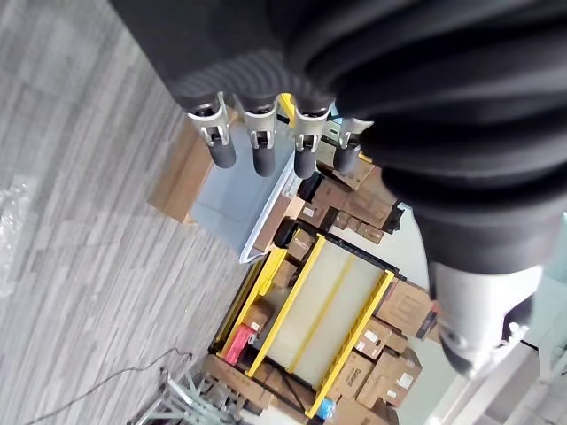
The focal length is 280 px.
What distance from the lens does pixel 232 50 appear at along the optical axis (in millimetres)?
69

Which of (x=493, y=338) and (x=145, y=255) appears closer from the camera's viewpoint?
(x=493, y=338)

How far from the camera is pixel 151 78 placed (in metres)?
0.889

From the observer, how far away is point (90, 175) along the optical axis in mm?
859

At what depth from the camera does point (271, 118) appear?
144 millimetres

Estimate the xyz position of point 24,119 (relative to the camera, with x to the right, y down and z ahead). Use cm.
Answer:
(-61.0, -25.2, 63.6)

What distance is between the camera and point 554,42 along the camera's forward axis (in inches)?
1.52

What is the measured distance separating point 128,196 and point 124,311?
620mm

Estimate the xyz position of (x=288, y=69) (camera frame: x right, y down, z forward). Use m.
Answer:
(0.000, -0.040, 0.069)

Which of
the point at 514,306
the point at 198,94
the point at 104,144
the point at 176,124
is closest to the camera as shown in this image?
the point at 514,306

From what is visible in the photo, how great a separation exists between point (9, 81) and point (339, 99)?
836mm

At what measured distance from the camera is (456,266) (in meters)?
0.068

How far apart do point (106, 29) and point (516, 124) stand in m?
0.955

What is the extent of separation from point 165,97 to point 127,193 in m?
0.367

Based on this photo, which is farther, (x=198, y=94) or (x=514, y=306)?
(x=198, y=94)

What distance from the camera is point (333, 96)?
6.5 cm

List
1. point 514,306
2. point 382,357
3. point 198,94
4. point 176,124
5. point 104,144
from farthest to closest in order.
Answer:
point 382,357 > point 176,124 > point 104,144 > point 198,94 > point 514,306

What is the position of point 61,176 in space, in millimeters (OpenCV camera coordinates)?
(-638, -145, 780)

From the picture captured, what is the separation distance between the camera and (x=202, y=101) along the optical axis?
4.16 inches

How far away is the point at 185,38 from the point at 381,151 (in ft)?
0.181

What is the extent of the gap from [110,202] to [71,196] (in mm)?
136

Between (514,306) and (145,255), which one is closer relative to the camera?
(514,306)

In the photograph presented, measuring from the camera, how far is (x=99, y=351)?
128.8 centimetres
